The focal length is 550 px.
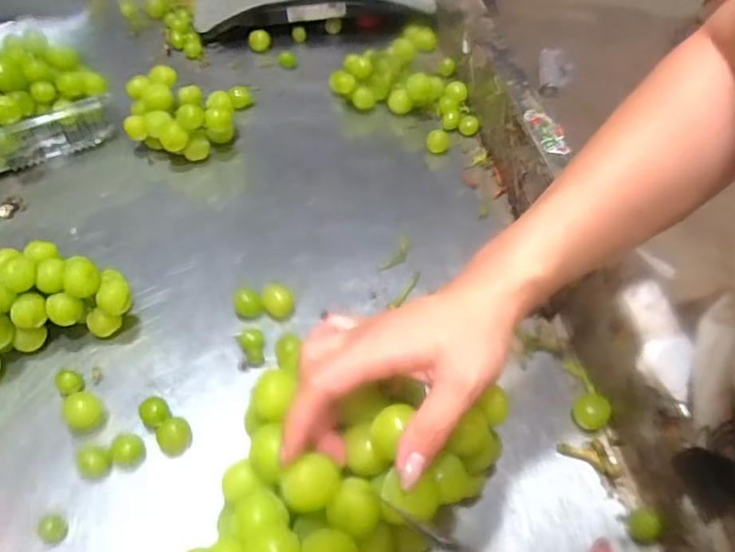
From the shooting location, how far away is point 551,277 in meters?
0.301

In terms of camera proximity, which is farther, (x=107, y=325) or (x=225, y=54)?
(x=225, y=54)

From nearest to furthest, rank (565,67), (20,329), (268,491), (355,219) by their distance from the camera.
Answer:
1. (268,491)
2. (20,329)
3. (355,219)
4. (565,67)

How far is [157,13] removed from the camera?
77.6 centimetres

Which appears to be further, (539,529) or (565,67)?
(565,67)

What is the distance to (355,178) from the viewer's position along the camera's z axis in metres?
0.595

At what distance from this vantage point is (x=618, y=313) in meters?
0.381

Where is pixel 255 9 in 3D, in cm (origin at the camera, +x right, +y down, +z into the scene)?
(-14.9, -35.4, 72.9)

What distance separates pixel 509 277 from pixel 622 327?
0.426 feet

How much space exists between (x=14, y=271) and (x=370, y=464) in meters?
0.304

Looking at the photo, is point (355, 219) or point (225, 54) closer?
point (355, 219)

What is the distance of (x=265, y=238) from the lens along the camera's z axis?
536mm

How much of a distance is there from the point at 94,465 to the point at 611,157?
39.6 centimetres

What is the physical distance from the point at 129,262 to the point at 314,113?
0.949ft

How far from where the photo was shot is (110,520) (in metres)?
0.368

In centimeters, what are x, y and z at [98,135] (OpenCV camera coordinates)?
(-30.0, -15.7, 61.1)

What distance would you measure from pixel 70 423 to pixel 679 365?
1.371 ft

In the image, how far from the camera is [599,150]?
1.045 feet

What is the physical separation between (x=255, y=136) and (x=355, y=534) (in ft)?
1.514

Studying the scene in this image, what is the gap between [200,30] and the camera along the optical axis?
0.723m

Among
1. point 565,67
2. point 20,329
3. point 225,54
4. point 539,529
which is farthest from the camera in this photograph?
point 565,67

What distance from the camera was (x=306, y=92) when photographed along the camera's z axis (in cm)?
69.1

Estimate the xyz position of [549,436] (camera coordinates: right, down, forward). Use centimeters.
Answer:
(13.5, 11.9, 40.5)
